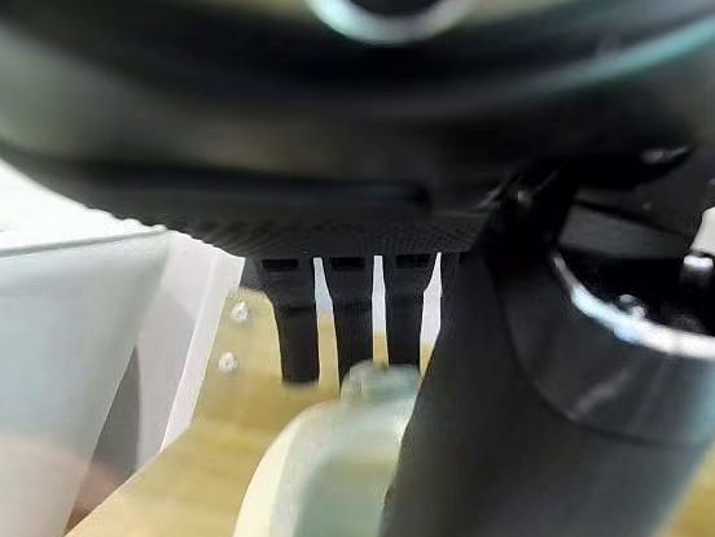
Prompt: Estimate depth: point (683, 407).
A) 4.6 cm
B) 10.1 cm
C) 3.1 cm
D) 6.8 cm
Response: A

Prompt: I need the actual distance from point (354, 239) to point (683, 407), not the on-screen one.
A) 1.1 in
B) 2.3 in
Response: B

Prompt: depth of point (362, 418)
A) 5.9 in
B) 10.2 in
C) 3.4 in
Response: A

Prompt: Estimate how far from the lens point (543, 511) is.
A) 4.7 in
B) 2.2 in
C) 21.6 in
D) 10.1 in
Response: B

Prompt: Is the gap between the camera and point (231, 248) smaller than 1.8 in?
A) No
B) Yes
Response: A

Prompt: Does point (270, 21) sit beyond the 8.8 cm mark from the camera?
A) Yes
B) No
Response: B

